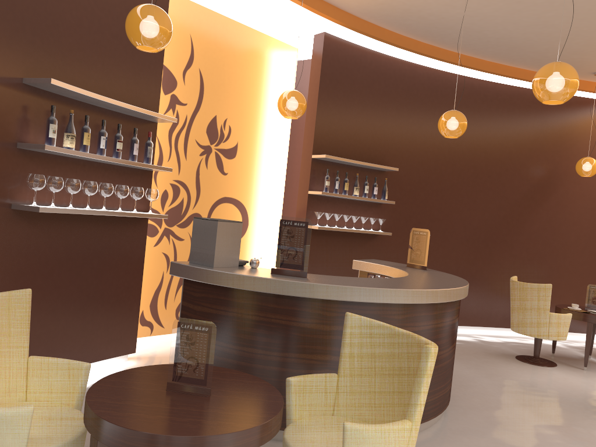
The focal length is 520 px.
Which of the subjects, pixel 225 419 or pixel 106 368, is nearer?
pixel 225 419

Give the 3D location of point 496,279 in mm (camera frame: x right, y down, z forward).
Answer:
(3034, 860, 7902)

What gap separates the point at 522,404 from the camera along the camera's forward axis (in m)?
4.75

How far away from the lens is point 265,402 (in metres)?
2.33

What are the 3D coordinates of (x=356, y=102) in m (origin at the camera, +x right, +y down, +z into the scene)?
(0.77, -1.59, 6.76)

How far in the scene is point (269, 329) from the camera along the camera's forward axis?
11.3ft

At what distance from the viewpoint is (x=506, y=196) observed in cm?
789

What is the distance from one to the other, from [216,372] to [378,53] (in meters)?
5.42

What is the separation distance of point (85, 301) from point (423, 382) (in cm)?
304

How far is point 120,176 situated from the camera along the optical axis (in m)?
4.46

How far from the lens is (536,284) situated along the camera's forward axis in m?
6.13

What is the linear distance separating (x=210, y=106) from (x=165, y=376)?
4.20 metres

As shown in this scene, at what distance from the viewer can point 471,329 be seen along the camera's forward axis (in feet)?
26.1

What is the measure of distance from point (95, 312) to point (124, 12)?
254 cm

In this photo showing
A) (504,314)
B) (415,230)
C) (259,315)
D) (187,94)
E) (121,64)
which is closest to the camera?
(259,315)

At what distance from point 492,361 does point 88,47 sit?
547cm

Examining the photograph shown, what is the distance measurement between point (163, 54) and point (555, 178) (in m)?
6.26

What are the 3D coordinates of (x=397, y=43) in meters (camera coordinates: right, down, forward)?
(1.29, -2.34, 6.72)

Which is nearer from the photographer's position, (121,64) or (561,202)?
(121,64)

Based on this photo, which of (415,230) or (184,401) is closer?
(184,401)

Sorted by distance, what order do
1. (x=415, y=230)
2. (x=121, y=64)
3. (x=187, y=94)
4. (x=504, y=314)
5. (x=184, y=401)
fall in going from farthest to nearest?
1. (x=504, y=314)
2. (x=187, y=94)
3. (x=415, y=230)
4. (x=121, y=64)
5. (x=184, y=401)

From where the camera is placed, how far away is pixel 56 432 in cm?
230

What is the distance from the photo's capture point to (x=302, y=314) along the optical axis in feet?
11.3
